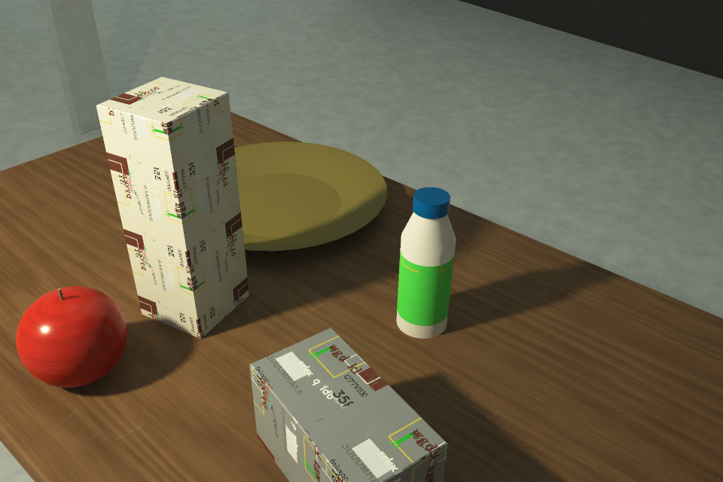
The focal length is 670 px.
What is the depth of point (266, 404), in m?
0.460
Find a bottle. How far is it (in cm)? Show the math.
Location: (426, 266)
Opposite edges: (400, 261), (452, 264)
Span in pixels = √((452 − 400)² + (264 − 261)²) = 52 px
Actual span ≈ 4.5 cm
Distance = focal length × actual span / span in pixels = 670 × 4.5 / 52 = 58.0 cm
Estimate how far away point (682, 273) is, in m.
2.113
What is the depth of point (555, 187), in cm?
256.4
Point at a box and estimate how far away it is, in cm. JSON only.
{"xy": [178, 200], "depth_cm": 51.7}
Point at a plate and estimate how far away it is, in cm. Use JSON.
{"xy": [303, 194], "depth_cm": 80.7}
